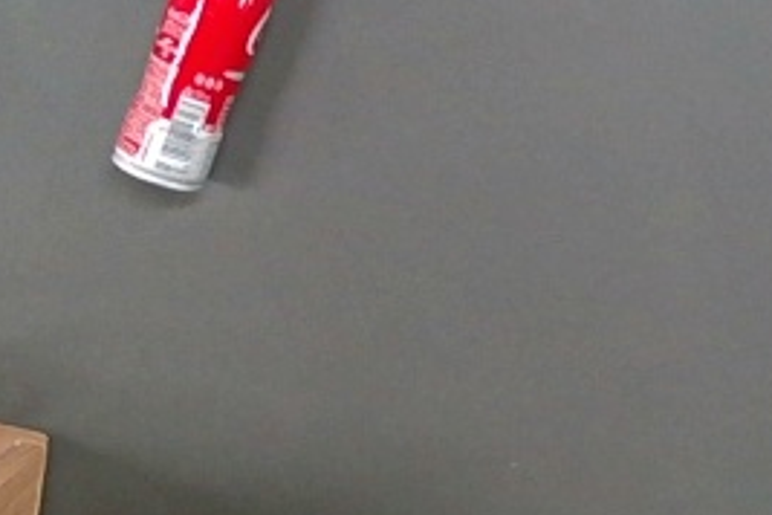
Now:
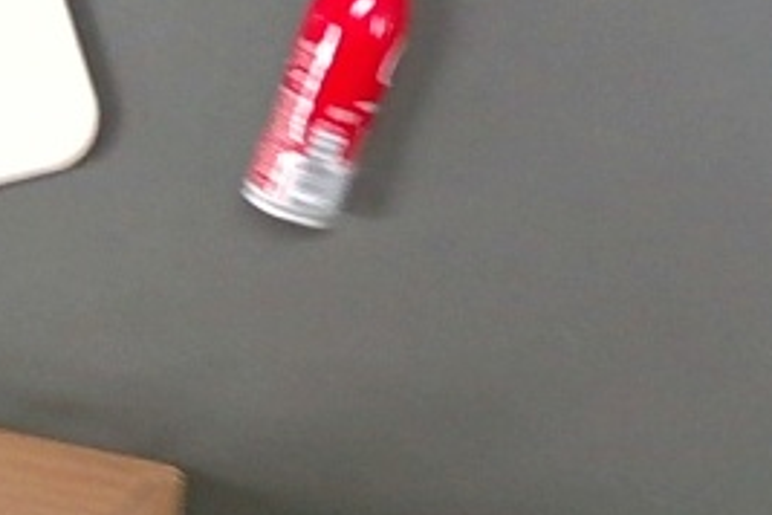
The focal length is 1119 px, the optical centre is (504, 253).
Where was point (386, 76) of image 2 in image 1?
[252, 47]
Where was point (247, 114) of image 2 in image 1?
[118, 81]
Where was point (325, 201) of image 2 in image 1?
[192, 165]
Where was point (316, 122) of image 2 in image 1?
[184, 90]
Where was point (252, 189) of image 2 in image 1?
[122, 155]
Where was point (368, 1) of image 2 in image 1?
out of view
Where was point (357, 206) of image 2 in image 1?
[225, 174]
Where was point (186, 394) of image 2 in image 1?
[53, 360]
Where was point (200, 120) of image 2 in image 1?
[71, 87]
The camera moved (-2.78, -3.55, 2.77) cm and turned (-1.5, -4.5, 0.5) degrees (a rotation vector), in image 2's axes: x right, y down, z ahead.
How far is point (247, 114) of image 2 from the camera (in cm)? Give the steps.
Match in image 1: (118, 81)
Lens distortion: small
With the camera's turn undone = (118, 81) rotated by (1.5, 4.5, -0.5) degrees = (211, 58)
Shift in y = 58 - 114 = -56 px
Pixels from centre = 58 - 253 = -195 px
Depth = (focal length * move down - pixels from centre * move ahead) / shift = (1119 * (-3.55) - (-195) * 2.77) / (-56) = (-3972.45 - (-540.15)) / (-56) = -3432.3 / (-56) = 61.3 cm
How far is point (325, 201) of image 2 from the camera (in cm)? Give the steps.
Match in image 1: (192, 165)
Lens distortion: small
With the camera's turn undone = (192, 165) rotated by (1.5, 4.5, -0.5) degrees = (283, 140)
Shift in y = 140 - 201 = -61 px
Pixels from centre = 140 - 253 = -113 px
Depth = (focal length * move down - pixels from centre * move ahead) / shift = (1119 * (-3.55) - (-113) * 2.77) / (-61) = (-3972.45 - (-313.01)) / (-61) = -3659.44 / (-61) = 60.0 cm
